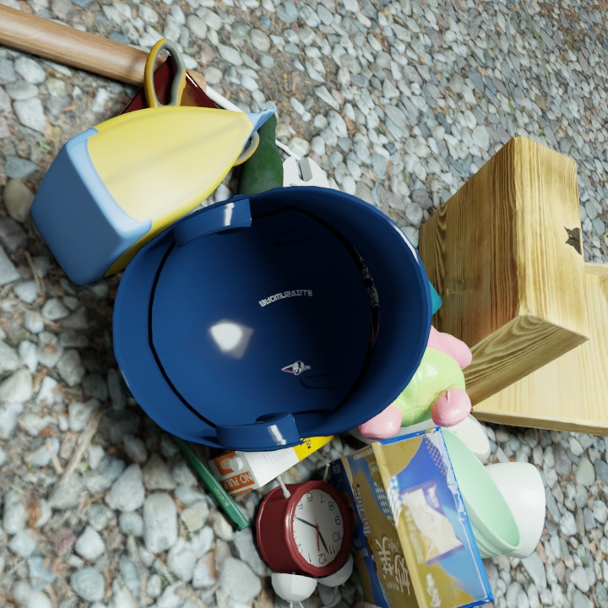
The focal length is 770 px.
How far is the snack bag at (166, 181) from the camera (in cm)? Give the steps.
Endpoints: (71, 281), (275, 110)
Physical size: about 25.0 cm
Size in pixels = sqrt((275 - 71)^2 + (281 - 110)^2) = 266 px
Distance from the camera = focal length * physical size / size in pixels = 770 * 25.0 / 266 = 72.4 cm
